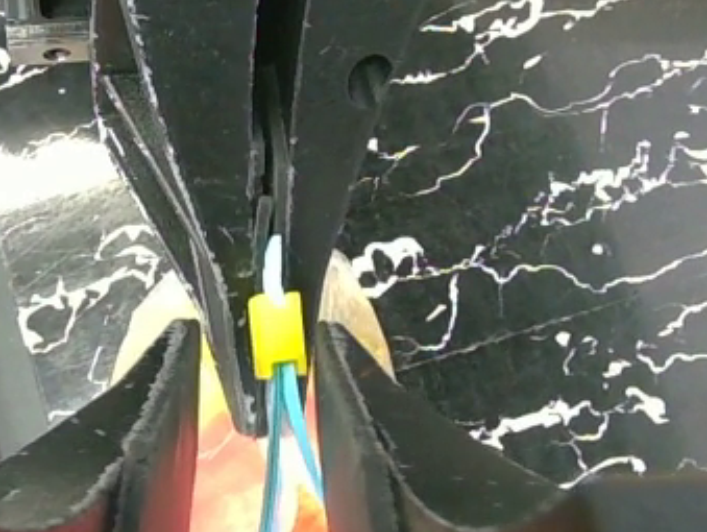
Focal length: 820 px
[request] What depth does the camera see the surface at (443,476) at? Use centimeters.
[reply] 8.2 centimeters
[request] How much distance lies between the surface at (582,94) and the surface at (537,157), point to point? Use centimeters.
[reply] 4.2 centimeters
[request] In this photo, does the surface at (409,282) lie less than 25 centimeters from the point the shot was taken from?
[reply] No
